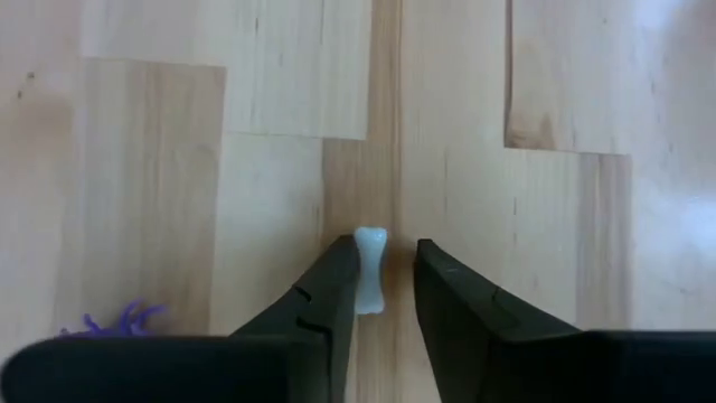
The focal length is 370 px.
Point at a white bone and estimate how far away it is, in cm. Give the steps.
Position in the image: (369, 269)
Opposite edges: (370, 227), (370, 314)
Span in pixels = 314 − 227 = 87 px
Physical span ≈ 2.6 cm
Depth = focal length × physical span ÷ span in pixels = 370 × 2.6 ÷ 87 = 11.1 cm
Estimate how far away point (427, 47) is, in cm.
11.3
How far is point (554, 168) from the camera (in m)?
0.115
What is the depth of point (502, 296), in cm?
7.2
